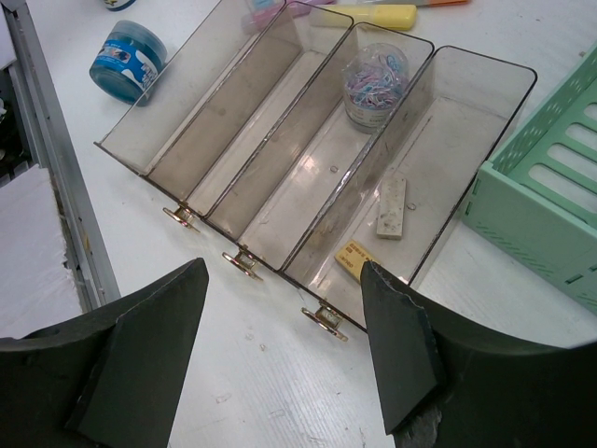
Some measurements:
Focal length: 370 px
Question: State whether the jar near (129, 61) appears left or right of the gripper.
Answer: left

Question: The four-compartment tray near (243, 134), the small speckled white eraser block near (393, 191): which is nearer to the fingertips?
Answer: the small speckled white eraser block

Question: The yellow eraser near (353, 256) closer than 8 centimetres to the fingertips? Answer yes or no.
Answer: no

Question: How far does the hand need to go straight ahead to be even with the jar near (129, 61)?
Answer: 32.0 centimetres

